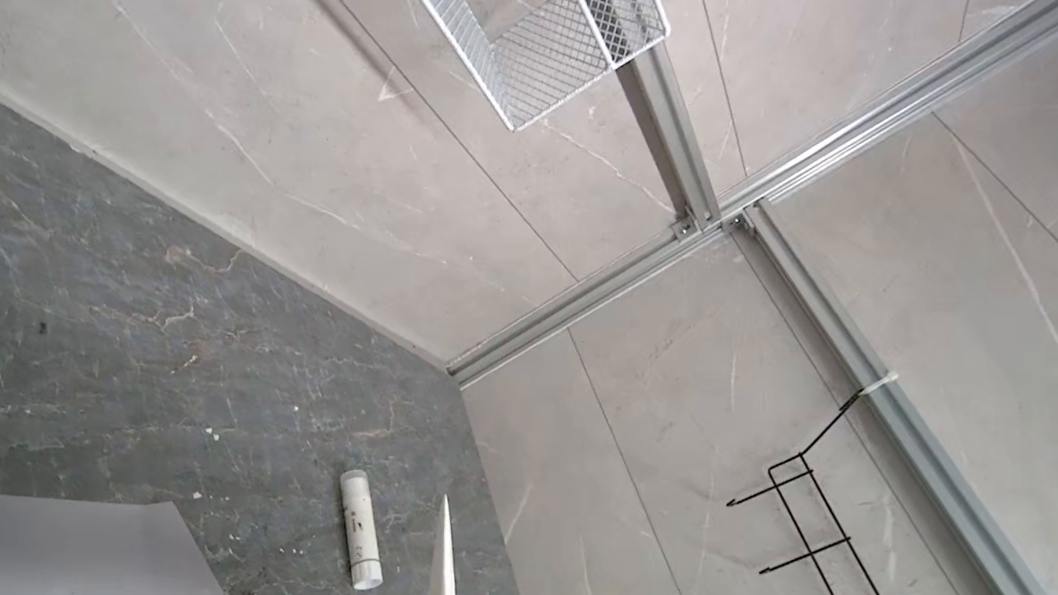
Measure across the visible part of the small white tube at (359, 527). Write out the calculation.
Real size: about 10.1 cm
Edges: (351, 470), (368, 589)
Apparent size = sqrt((368 - 351)^2 + (589 - 470)^2) = 120 px
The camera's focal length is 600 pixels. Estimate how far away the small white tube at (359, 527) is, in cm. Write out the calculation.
Depth = focal length * real size / apparent size = 600 * 10.1 / 120 = 50.5 cm
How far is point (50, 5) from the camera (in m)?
0.425
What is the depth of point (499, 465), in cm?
91.4
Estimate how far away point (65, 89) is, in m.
0.470
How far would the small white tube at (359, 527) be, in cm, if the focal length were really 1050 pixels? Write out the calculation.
Depth = focal length * real size / apparent size = 1050 * 10.1 / 120 = 88.4 cm
